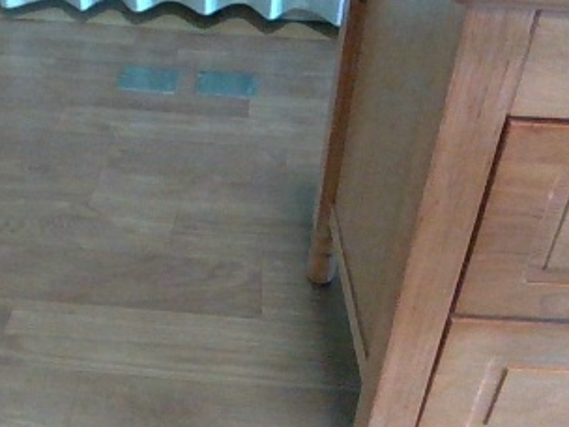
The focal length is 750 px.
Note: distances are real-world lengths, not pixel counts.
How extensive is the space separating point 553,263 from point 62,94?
1.155 metres

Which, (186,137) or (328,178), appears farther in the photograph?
(186,137)

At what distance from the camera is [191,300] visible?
0.945 meters

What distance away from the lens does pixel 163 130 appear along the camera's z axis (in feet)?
4.436

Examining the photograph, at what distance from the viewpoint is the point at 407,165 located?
0.543m

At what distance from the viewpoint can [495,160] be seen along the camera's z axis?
0.472 metres

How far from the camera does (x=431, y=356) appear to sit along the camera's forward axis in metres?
0.556

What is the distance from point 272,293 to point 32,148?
53.9cm

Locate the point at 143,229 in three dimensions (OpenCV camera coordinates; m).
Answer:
(-0.206, 0.023, 1.071)

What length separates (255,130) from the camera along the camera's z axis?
1.386 metres

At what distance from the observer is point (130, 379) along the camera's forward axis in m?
0.818

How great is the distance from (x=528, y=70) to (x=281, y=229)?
0.693 m

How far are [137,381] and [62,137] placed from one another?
622 millimetres

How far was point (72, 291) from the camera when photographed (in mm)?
938

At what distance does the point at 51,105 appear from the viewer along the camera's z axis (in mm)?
1398

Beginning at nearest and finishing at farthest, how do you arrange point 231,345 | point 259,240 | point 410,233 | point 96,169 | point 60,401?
point 410,233 < point 60,401 < point 231,345 < point 259,240 < point 96,169

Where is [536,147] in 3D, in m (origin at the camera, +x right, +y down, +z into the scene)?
(0.149, -0.039, 0.465)

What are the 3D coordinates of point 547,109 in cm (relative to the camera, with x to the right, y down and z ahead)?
(15.0, -6.0, 45.0)

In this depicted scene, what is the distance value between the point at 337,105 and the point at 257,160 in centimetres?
44.7

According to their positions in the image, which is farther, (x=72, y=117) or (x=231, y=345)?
(x=72, y=117)

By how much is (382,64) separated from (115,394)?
1.456 feet

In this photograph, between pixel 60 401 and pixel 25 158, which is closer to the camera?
pixel 60 401

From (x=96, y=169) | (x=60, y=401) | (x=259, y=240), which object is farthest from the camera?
(x=96, y=169)
